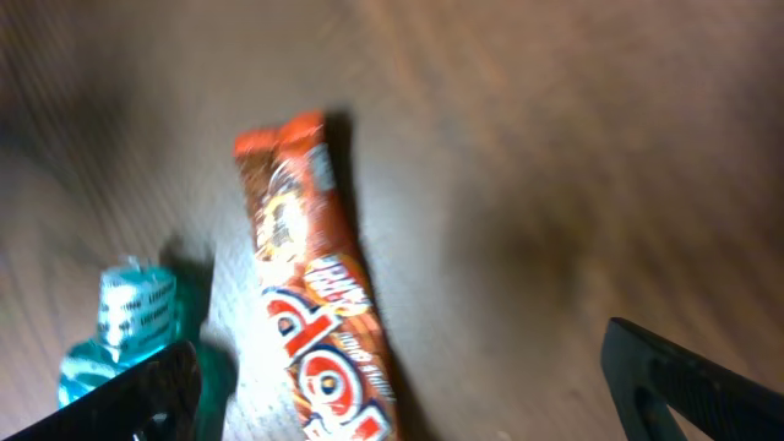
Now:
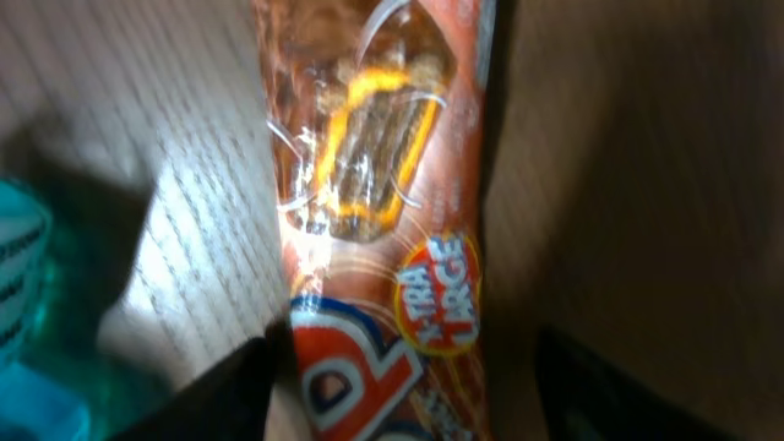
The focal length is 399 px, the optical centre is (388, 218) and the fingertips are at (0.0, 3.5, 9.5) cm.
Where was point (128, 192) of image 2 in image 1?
[205, 267]
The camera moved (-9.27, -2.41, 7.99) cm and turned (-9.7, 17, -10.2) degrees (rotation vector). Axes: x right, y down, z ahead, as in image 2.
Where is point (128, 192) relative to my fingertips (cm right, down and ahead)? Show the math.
Same point in image 1: (205, 267)
Lens distortion: small
Corrected for the turn = (205, 267) rotated by (9.7, -17, 10.2) degrees = (33, 150)
Disparity in x = 33 − 128 = -95 px
Pixels from centre = 33 − 388 = -355 px
Depth = (focal length × move right − pixels from centre × move ahead) ÷ disparity = (399 × (-9.27) − (-355) × 7.99) ÷ (-95) = (-3698.73 − (-2836.45)) ÷ (-95) = -862.28 ÷ (-95) = 9.1 cm
Right of the camera = (x − centre x) × depth ÷ focal length = (128 − 388) × 9.1 ÷ 399 = -5.9 cm
Down from the camera = (y − centre y) × depth ÷ focal length = (192 − 218) × 9.1 ÷ 399 = -0.6 cm
Offset = (right, down, depth) − fingertips = (-5.9, -0.6, 9.1) − (0.0, 3.5, 9.5) = (-5.9, -4.1, -0.4) cm
Would the fingertips close on that exact spot? no
